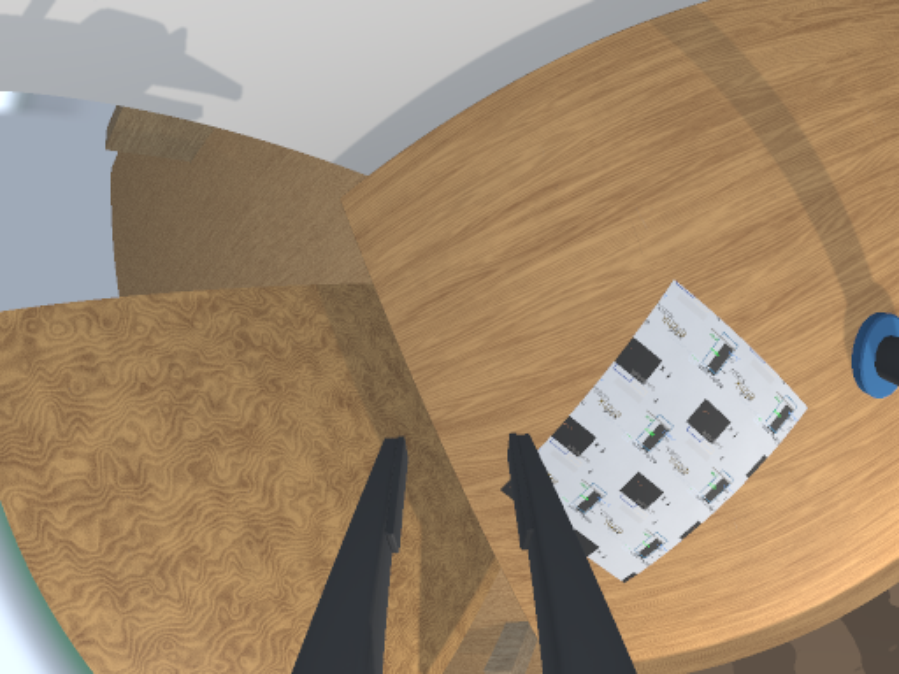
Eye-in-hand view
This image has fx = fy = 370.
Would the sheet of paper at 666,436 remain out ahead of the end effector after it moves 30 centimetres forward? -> no
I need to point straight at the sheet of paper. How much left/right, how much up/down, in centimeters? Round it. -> Go 22 centimetres right and 15 centimetres down.
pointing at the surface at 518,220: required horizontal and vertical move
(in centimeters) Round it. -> Translate 7 centimetres right and 1 centimetre up.
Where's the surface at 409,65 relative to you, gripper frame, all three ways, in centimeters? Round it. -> It needs 5 centimetres left, 19 centimetres up and 37 centimetres forward.
